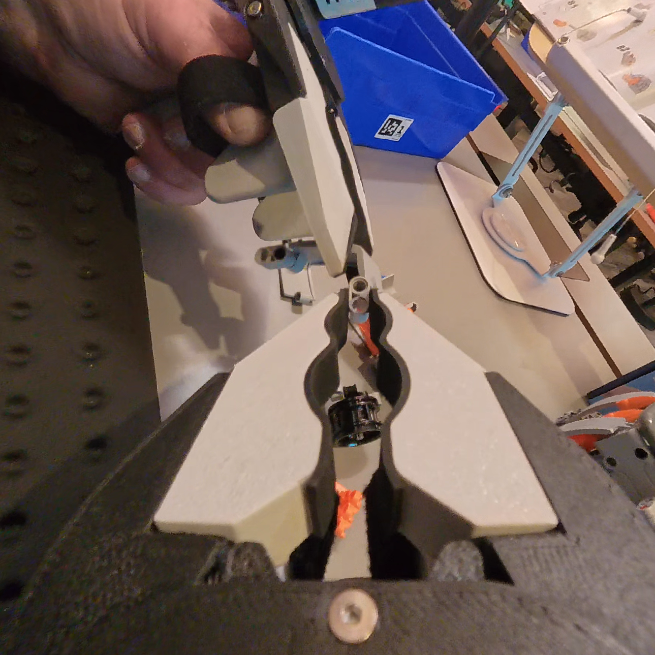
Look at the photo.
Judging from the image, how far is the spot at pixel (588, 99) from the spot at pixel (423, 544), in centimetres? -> 47.0 centimetres
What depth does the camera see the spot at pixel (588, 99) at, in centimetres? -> 38.2 centimetres
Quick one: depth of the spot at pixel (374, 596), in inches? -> 2.0 inches
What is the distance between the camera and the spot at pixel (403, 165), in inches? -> 19.2 inches
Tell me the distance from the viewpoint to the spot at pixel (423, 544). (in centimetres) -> 7.1 centimetres
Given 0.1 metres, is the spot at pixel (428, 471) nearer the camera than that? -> yes
